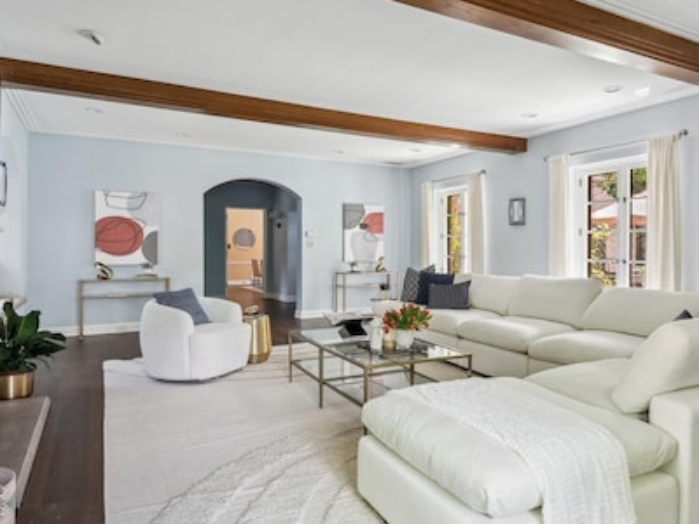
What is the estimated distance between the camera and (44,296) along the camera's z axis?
7223mm

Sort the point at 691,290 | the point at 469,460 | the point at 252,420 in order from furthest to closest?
the point at 691,290 > the point at 252,420 > the point at 469,460

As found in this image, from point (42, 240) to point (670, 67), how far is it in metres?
7.27

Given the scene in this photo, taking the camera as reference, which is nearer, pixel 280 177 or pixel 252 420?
pixel 252 420

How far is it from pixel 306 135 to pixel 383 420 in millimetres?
5313

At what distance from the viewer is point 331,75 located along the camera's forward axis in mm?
4484

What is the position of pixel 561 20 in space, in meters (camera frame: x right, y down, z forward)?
(1.19, -1.36, 2.80)

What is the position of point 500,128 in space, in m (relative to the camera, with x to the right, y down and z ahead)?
(1.88, -1.65, 6.28)

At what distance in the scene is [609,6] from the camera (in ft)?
9.55

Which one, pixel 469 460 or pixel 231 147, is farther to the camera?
pixel 231 147

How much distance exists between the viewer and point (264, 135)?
7.05 metres

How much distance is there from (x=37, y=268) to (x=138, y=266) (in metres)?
1.16

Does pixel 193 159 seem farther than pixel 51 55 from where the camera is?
Yes

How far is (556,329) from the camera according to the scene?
441cm

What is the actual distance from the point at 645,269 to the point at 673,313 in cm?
144

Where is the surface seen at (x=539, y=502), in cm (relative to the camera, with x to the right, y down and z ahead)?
(61, 77, 165)

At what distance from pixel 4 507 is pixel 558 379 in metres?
2.32

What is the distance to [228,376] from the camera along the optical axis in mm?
4790

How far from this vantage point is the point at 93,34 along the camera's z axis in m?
3.72

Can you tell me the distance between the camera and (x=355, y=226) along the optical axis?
9.15 metres

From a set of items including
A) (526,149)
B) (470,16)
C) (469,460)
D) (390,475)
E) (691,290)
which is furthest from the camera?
(526,149)

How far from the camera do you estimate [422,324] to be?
154 inches

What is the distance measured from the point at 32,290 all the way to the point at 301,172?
13.3ft
